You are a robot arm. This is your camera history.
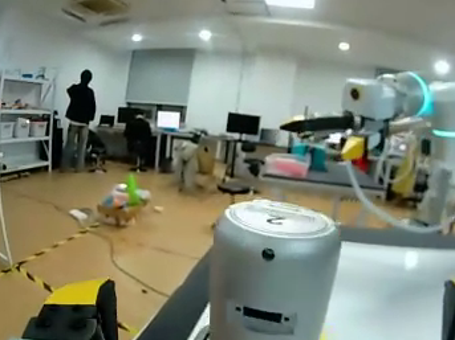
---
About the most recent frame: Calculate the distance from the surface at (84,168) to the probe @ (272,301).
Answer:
about 5.25 m
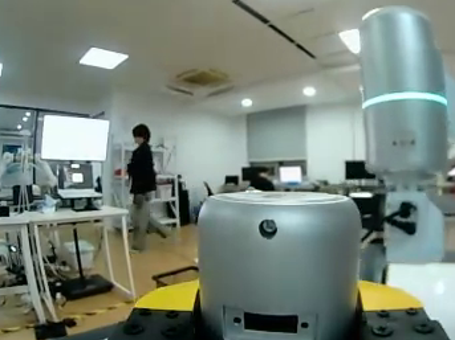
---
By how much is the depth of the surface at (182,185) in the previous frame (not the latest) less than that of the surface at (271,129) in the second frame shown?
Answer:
2.10 m
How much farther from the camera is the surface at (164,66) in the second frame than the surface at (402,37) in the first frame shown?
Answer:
0.90 m
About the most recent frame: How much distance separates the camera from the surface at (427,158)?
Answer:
about 0.22 m
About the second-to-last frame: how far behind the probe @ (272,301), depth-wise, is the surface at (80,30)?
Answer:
about 4.14 m
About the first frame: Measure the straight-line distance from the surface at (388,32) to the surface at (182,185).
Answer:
about 3.62 m
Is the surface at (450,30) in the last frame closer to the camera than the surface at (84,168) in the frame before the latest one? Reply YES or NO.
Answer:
YES
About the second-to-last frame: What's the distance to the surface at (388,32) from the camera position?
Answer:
about 3.08 m
